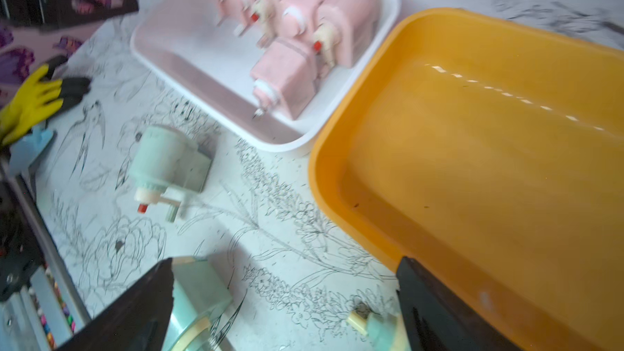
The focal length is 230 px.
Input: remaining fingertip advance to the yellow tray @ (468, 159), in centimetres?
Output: About 16.2 cm
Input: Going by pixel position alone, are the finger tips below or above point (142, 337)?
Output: Above
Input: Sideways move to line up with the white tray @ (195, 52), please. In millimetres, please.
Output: Left: 171 mm
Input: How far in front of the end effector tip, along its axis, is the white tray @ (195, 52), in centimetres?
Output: About 39.2 cm
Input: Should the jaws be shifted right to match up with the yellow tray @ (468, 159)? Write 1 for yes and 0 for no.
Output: 1
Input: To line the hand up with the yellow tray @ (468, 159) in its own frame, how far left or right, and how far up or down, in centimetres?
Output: Right: 20.0 cm, then down: 4.5 cm
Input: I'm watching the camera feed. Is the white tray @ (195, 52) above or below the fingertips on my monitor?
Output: Above
